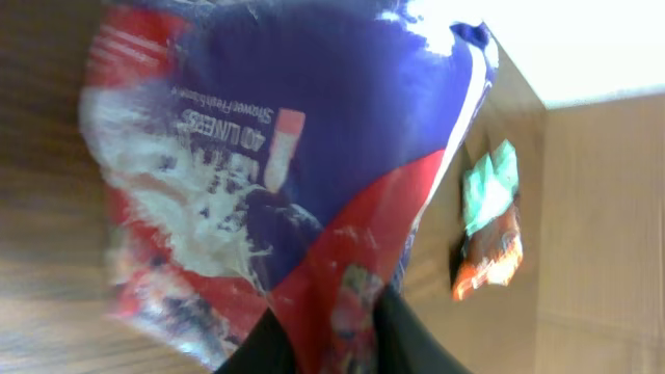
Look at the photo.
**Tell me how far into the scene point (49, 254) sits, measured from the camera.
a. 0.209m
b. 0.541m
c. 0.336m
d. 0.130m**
d. 0.130m

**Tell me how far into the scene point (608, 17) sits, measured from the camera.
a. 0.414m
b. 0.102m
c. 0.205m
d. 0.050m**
a. 0.414m

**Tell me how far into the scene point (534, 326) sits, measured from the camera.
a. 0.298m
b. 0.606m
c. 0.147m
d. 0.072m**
b. 0.606m

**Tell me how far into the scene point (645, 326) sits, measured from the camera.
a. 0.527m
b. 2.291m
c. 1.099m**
a. 0.527m

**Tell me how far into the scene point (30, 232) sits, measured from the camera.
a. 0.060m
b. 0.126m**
b. 0.126m

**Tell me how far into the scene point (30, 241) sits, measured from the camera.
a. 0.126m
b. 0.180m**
a. 0.126m

